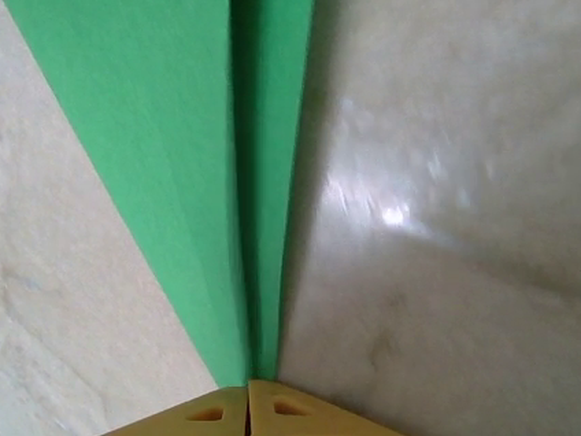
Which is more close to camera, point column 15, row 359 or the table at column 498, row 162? The table at column 498, row 162
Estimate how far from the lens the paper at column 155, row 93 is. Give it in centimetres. About 8.5 centimetres
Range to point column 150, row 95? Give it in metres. About 0.087 metres
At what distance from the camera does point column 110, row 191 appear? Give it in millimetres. About 101 millimetres
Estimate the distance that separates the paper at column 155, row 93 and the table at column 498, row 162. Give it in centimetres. About 5.3 centimetres
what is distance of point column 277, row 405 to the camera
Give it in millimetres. About 83 millimetres
